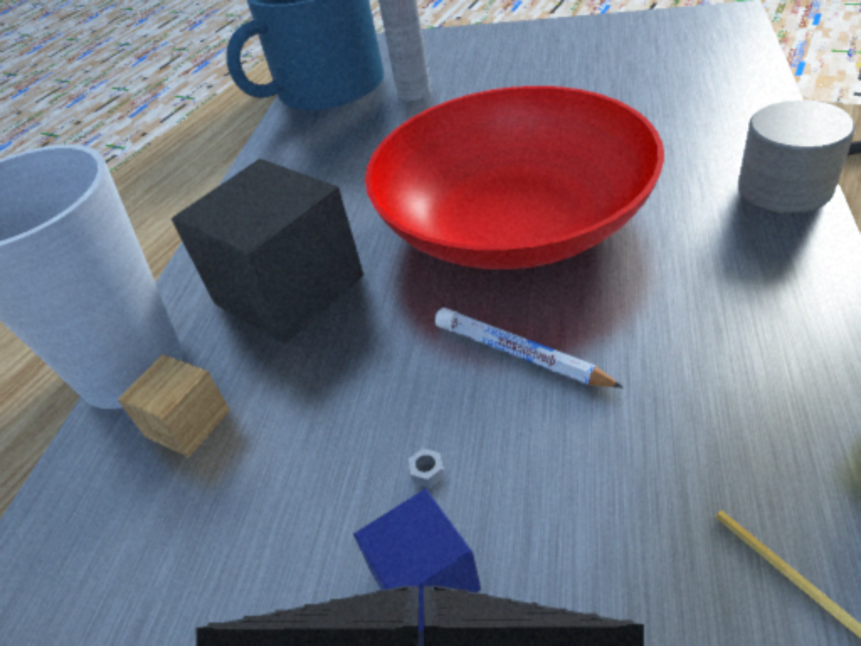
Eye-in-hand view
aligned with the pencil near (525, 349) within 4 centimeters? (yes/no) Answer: No
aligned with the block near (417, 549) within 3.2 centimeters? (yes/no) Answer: Yes
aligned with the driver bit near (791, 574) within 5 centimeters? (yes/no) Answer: No
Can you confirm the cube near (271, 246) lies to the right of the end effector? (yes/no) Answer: No
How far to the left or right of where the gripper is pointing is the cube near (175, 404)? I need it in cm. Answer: 10.3 to the left
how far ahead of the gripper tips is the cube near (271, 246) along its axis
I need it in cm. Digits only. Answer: 16.5
